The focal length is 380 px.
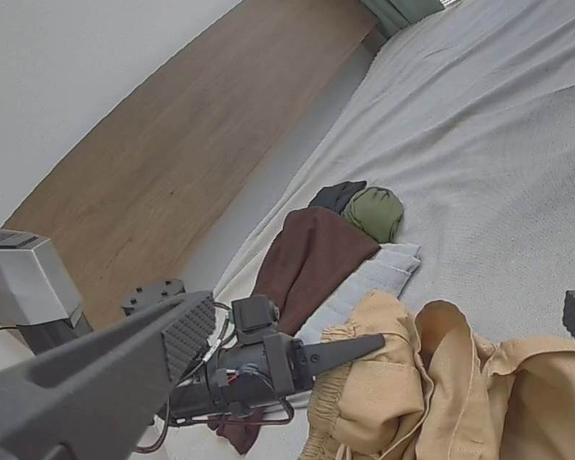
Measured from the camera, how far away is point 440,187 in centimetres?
55.5

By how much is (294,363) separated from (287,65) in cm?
101.8

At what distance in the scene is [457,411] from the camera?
0.879 ft

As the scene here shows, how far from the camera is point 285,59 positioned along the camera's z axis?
1.126 metres

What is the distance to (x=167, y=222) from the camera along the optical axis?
0.989 metres

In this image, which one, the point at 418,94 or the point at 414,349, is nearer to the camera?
the point at 414,349

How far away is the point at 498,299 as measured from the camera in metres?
0.372

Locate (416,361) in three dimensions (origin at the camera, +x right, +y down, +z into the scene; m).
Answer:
(0.109, 0.123, 0.334)

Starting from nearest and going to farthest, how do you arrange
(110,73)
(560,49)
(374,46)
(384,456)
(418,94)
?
1. (384,456)
2. (560,49)
3. (418,94)
4. (110,73)
5. (374,46)

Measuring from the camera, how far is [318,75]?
1171 millimetres

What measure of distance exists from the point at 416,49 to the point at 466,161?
66.0 centimetres

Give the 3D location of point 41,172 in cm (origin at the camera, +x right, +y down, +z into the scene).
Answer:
(-62.2, -10.4, 90.5)

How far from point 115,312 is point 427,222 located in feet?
2.495

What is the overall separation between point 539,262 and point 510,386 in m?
0.149

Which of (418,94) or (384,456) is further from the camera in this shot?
(418,94)

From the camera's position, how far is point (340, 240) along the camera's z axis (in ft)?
1.987

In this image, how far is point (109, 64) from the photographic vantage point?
0.968 metres

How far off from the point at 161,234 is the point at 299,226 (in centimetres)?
43.8

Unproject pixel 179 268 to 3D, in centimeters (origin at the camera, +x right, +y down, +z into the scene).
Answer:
(-27.1, 10.2, 99.7)

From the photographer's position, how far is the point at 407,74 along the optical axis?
3.052 ft

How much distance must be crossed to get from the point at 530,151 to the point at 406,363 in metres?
0.322

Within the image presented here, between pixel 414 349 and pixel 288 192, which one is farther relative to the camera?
pixel 288 192

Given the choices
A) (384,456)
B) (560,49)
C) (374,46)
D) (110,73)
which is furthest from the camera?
(374,46)
